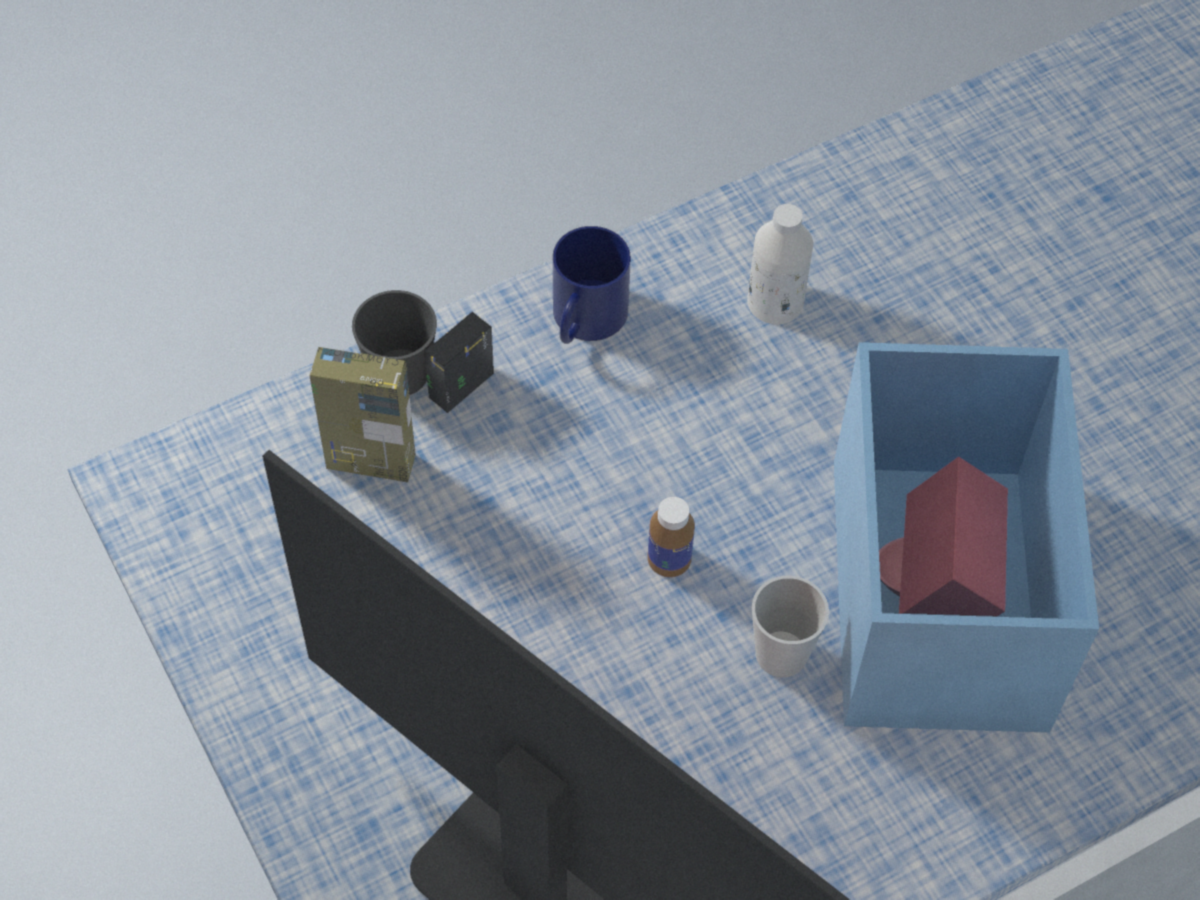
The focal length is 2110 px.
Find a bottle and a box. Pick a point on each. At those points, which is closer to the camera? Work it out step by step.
Bottle: at (780, 267), depth ≈ 220.6 cm
Box: at (955, 545), depth ≈ 196.4 cm
Depths: 196.4 < 220.6
Answer: box
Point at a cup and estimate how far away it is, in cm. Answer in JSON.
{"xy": [397, 331], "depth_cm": 224.1}
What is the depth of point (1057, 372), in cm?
201.5
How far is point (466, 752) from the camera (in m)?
1.838
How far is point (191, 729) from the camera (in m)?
3.056
